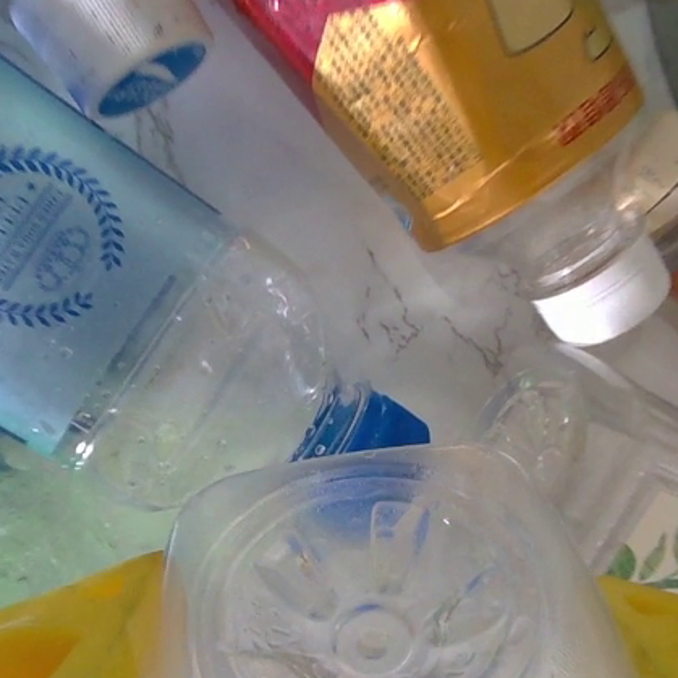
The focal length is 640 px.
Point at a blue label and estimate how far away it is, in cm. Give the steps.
Pixel: (161, 73)
Edge pixels: (101, 114), (205, 45)
Size in the image = sqrt((205 - 101)^2 + (114 - 45)^2) = 125 px
Physical size: about 2.4 cm
Depth = focal length * physical size / size in the image = 640 * 2.4 / 125 = 12.3 cm
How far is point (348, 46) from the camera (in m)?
0.113
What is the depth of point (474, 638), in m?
0.073
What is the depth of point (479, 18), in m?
0.107
